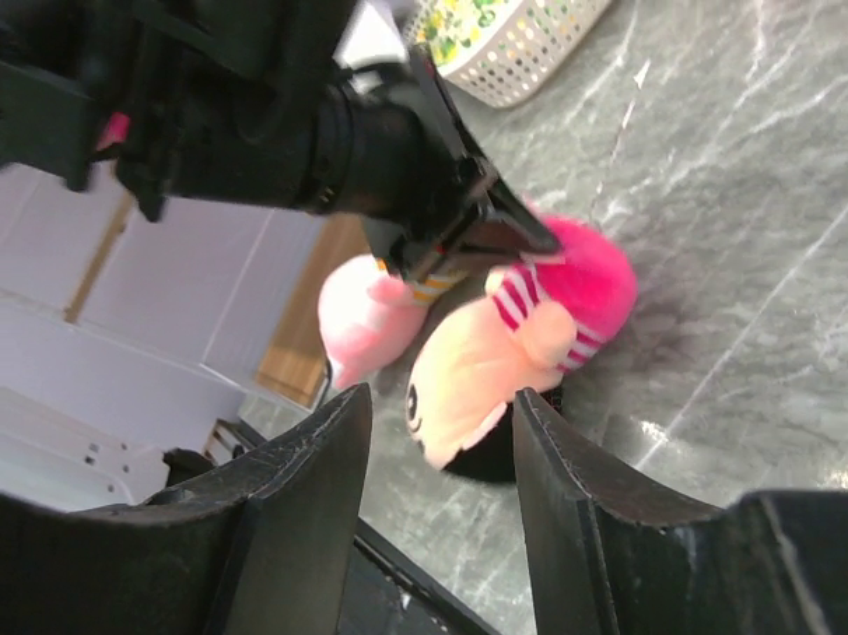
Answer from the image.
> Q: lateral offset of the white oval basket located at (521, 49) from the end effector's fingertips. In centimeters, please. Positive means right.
5.8
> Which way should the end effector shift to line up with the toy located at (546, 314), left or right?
right
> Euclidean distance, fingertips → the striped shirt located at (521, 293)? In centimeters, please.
17.1
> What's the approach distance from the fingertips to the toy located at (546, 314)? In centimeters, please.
11.8
